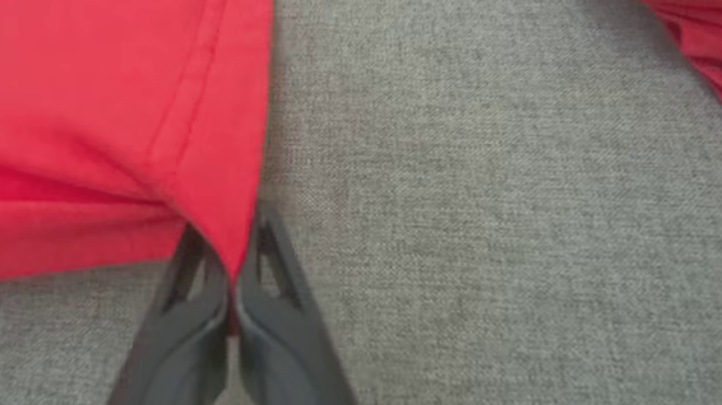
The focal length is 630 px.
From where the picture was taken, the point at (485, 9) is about 19.1 cm away.
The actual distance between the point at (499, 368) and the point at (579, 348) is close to 1.7 cm.
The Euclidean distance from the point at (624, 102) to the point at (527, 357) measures 7.6 cm.
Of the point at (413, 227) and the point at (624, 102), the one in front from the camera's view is the point at (413, 227).
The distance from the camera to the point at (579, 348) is 13.6 cm.
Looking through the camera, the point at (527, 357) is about 13.4 cm away.
